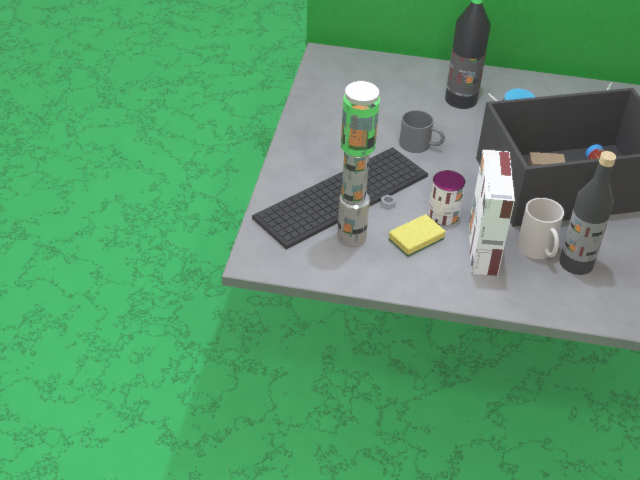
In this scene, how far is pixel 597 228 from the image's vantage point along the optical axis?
2.043 meters

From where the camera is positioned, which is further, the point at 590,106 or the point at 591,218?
the point at 590,106

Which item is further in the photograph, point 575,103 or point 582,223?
point 575,103

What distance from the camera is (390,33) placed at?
2.768 meters

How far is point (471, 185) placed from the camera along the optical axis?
2.351 metres

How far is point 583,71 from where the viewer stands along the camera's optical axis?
2.737m

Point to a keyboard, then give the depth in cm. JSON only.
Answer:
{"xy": [324, 195], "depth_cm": 227.7}

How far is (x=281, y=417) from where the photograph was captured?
2.600 metres

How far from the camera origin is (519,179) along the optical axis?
217.1 centimetres

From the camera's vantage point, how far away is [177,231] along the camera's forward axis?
3.125 metres

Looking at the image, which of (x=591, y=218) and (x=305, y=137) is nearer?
(x=591, y=218)

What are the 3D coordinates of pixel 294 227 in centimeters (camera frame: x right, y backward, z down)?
(-5.8, -219.2, -2.8)

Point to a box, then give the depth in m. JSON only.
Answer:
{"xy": [491, 212], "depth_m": 2.002}

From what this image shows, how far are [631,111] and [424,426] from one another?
3.183ft

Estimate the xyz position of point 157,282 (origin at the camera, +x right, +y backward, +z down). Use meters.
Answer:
(-0.494, -2.953, 0.129)

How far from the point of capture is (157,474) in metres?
2.456

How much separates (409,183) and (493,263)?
0.338 meters

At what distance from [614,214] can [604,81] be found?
0.575 metres

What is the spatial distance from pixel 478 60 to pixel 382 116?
284 mm
